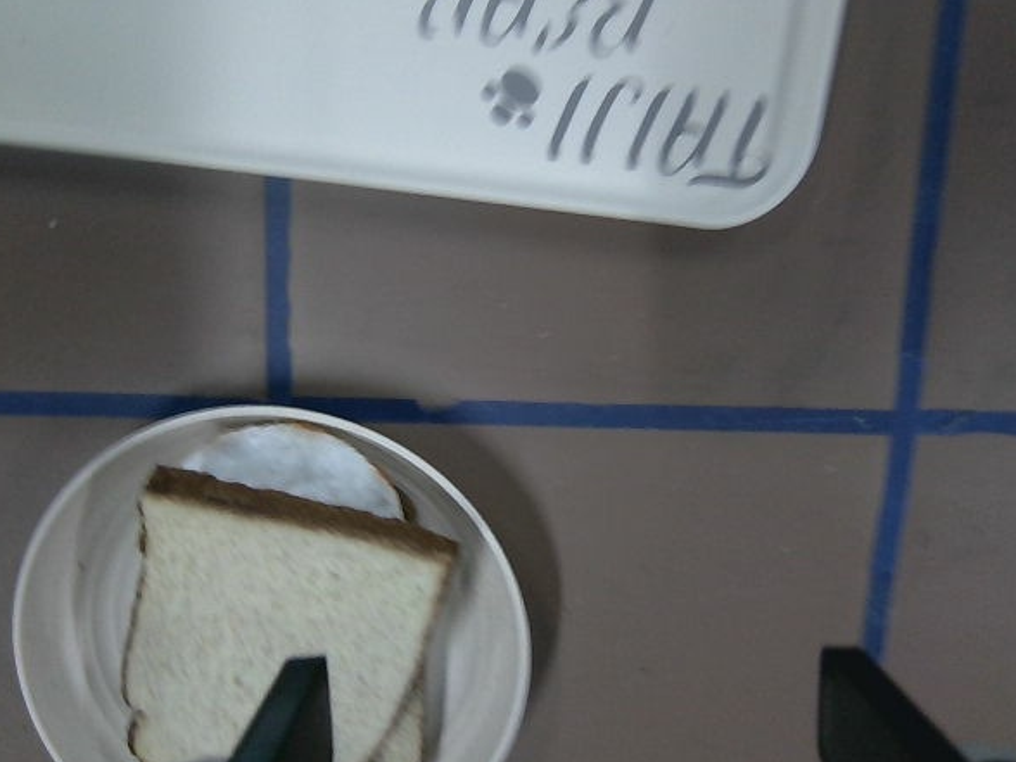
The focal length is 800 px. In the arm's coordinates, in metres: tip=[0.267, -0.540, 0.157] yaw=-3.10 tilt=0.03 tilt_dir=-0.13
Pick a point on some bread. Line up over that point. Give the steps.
Bread: at (258, 577)
Going straight down, the gripper lands at: (551, 481)
Gap right in the picture ~ -0.104 m
Gap up in the picture ~ -0.023 m
Picture right, in the arm's axes = (cos(yaw), sin(yaw)) = (cos(-3.10), sin(-3.10)) = (-0.999, -0.042)
Picture up, in the arm's axes = (-sin(yaw), cos(yaw)) = (0.042, -0.999)
Move = gap right * picture right + gap up * picture up = -0.104 * (-0.999, -0.042) + (-0.023) * (0.042, -0.999) = (0.103, 0.027) m
Goal = tip + move = (0.267, -0.540) + (0.103, 0.027) = (0.370, -0.513) m
Distance to move = sqrt(0.103**2 + 0.027**2) = 0.106 m
Lined up to begin with (within 0.02 m)? 0.106 >= 0.02, so no
